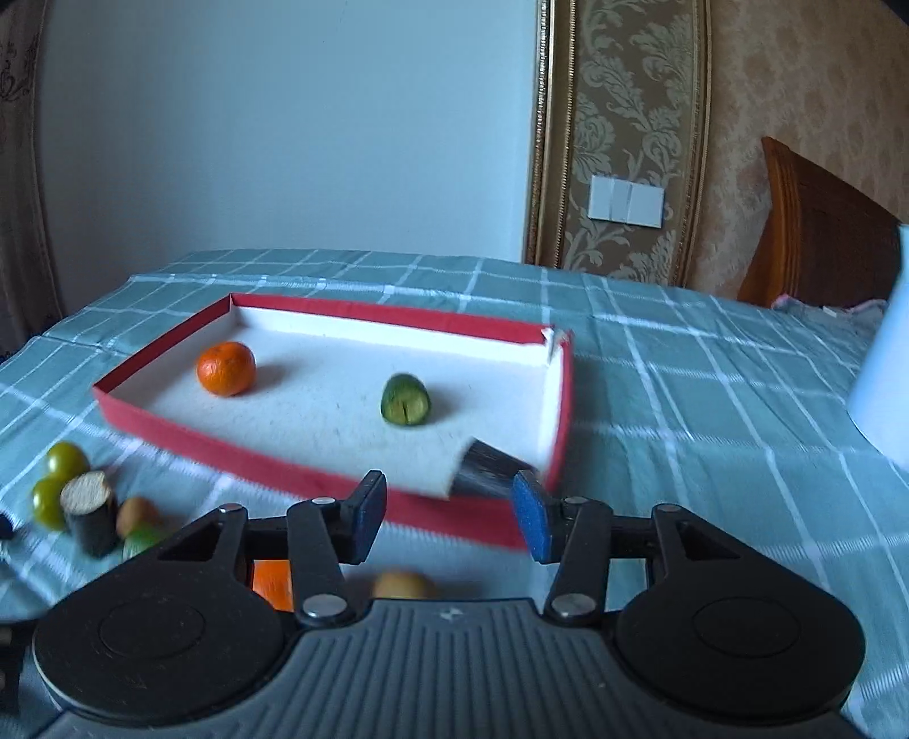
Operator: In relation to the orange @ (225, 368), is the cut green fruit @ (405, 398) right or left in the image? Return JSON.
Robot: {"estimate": "right"}
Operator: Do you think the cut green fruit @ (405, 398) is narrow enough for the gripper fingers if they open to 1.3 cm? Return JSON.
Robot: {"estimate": false}
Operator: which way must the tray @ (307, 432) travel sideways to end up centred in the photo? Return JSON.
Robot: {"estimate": "right"}
